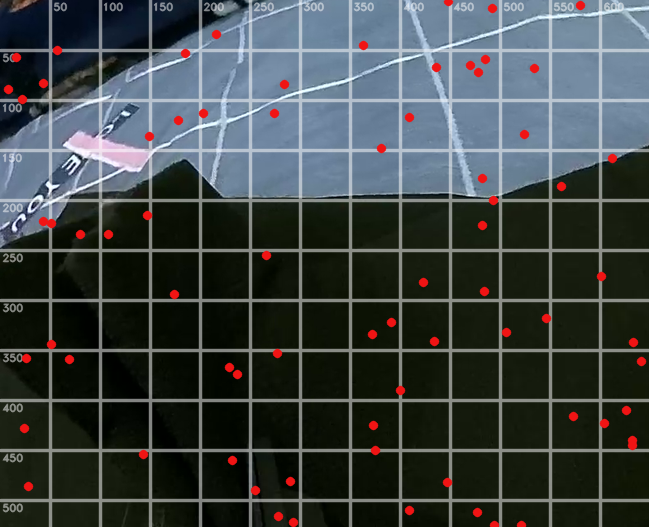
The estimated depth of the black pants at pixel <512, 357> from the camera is 5.3 inches.
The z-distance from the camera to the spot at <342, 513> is 4.8 inches.
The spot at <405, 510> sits 4.7 inches from the camera.
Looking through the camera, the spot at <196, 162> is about 10.7 inches away.
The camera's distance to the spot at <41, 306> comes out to 3.1 inches.
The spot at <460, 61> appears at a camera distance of 9.4 inches.
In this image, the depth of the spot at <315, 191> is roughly 8.8 inches.
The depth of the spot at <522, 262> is 5.8 inches.
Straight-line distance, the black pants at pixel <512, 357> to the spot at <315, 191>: 4.7 inches.
